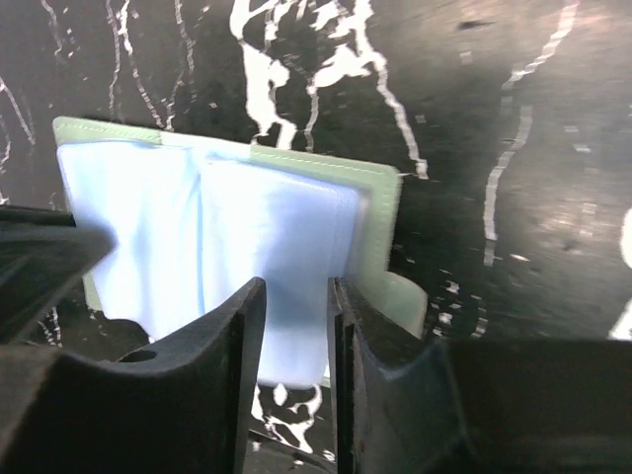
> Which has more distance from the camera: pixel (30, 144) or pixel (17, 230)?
pixel (30, 144)
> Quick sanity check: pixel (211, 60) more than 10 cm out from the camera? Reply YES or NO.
YES
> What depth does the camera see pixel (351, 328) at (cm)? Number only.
9.3
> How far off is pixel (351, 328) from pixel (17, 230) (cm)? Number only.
13.3
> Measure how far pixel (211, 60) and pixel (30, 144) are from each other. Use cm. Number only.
12.0
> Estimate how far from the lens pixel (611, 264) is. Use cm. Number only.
12.4
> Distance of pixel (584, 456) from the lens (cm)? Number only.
2.8
